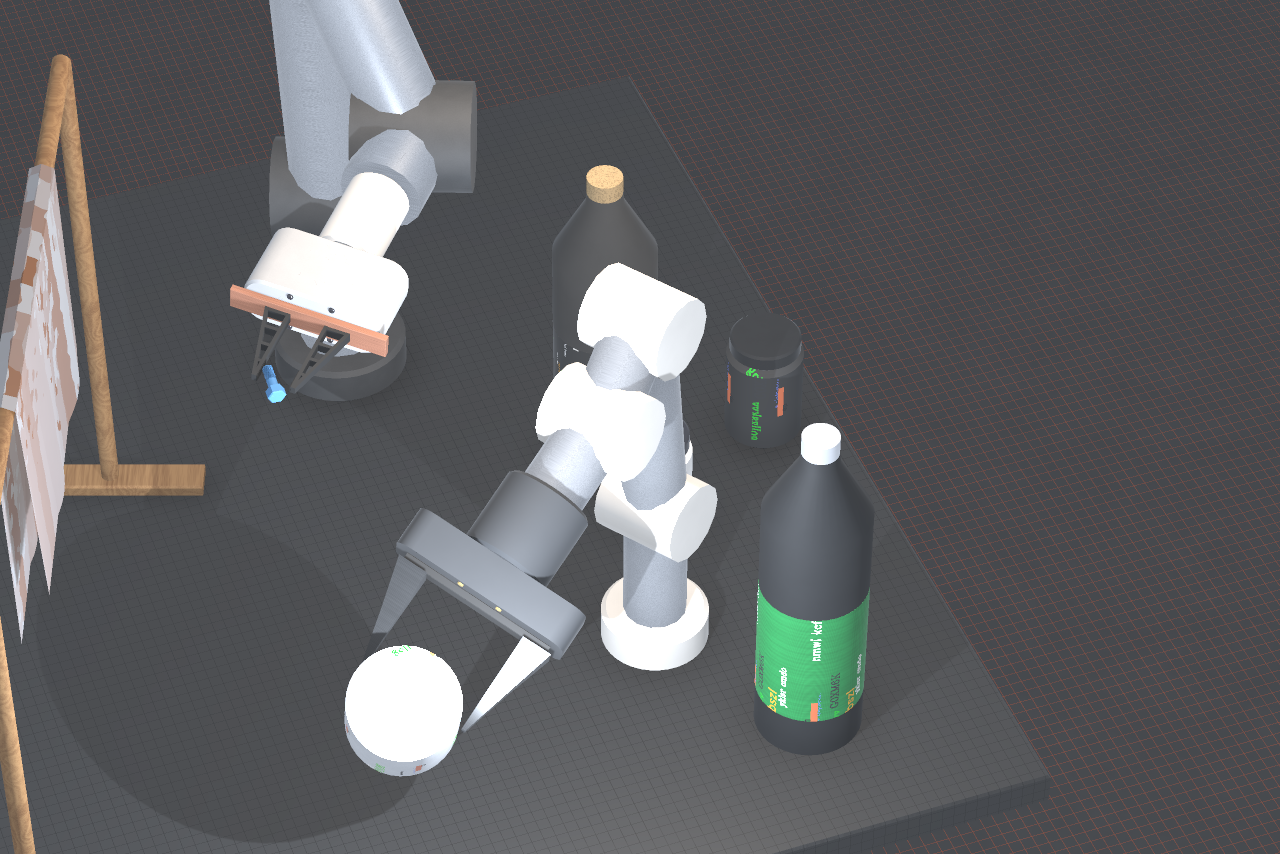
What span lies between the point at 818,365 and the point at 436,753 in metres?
1.895

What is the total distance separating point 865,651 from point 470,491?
0.430 metres

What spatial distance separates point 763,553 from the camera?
3125 millimetres

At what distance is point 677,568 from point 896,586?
0.730 ft

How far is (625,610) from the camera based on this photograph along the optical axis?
3.306 metres

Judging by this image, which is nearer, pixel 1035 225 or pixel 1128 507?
pixel 1128 507

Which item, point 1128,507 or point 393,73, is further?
point 1128,507

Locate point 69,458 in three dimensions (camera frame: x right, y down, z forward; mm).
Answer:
(-494, 27, 3489)

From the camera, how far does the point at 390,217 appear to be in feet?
10.262

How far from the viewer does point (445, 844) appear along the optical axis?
3170 mm

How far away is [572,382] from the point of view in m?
3.049

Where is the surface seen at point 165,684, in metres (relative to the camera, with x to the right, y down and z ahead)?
(-0.388, 0.210, 3.294)

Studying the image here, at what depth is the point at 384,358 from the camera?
11.592 ft

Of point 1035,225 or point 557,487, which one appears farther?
point 1035,225

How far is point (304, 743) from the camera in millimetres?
3247

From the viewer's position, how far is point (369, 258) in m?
3.087

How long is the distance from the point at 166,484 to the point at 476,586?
53.5 cm

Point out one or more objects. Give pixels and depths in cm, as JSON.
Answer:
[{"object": "bottle", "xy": [813, 600], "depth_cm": 311.9}, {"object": "bolt", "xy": [273, 387], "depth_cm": 301.7}]
